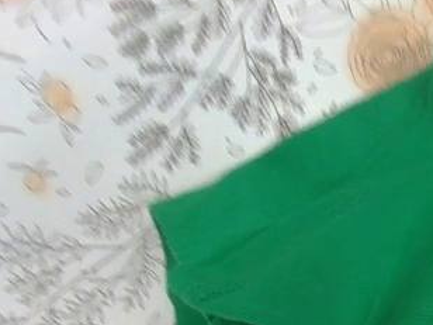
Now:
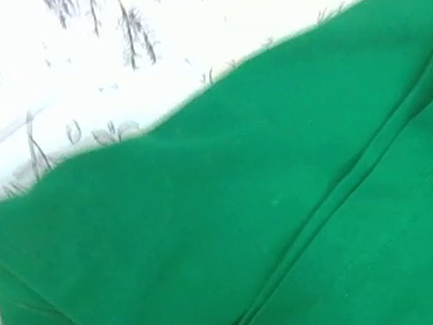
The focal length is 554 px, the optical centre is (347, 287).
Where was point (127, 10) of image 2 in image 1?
[282, 117]
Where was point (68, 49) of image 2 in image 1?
[242, 142]
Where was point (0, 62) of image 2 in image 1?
[201, 150]
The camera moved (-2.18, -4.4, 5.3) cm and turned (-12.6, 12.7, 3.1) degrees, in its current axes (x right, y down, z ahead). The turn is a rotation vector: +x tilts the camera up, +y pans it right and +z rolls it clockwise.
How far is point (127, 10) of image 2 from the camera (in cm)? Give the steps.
Same point in image 1: (282, 117)
Lens distortion: small
Without the rotation = (282, 117) rotated by (12.6, -12.7, -3.1) degrees = (123, -36)
Parallax in y = -36 − 10 = -46 px
Pixels from centre = -36 − 287 = -323 px
Depth = (focal length × move down − pixels from centre × move ahead) / parallax = (554 × (-4.4) − (-323) × 5.3) / (-46) = (-2437.6 − (-1711.9)) / (-46) = -725.7 / (-46) = 15.8 cm
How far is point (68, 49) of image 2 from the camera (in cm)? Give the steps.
Same point in image 1: (242, 142)
Lens distortion: small
Without the rotation = (242, 142) rotated by (12.6, -12.7, -3.1) degrees = (77, -6)
Parallax in y = -6 − 49 = -55 px
Pixels from centre = -6 − 287 = -293 px
Depth = (focal length × move down − pixels from centre × move ahead) / parallax = (554 × (-4.4) − (-293) × 5.3) / (-55) = (-2437.6 − (-1552.9)) / (-55) = -884.7 / (-55) = 16.1 cm
